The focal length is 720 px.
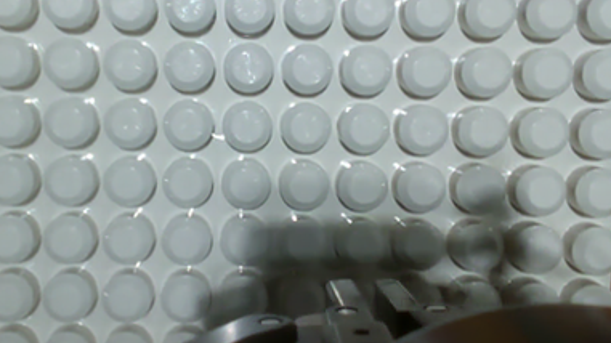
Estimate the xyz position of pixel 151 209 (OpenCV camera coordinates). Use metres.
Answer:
(-0.084, 0.021, 0.393)

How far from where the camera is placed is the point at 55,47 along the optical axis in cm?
36.9

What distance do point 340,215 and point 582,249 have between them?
13.0 centimetres

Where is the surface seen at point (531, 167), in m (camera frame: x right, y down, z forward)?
(0.122, -0.002, 0.406)

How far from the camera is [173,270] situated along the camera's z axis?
0.397 metres

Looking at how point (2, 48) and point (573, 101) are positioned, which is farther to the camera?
point (573, 101)

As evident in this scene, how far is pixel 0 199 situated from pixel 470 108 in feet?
0.844

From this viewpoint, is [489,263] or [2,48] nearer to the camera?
[2,48]

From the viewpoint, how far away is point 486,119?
15.67 inches

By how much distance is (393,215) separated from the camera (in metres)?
0.407

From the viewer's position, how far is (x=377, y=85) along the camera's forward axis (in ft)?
1.291

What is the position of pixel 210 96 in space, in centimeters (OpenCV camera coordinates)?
(-5.2, -4.1, 39.1)

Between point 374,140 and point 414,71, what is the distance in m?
0.042

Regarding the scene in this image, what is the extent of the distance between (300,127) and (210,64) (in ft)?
0.193

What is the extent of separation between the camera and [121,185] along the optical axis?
14.99 inches

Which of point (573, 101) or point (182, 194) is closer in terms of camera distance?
point (182, 194)

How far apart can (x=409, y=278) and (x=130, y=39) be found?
0.200m

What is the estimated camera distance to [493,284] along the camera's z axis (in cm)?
41.6

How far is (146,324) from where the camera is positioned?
15.65 inches

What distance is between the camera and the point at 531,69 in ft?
1.297

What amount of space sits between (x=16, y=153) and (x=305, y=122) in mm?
157
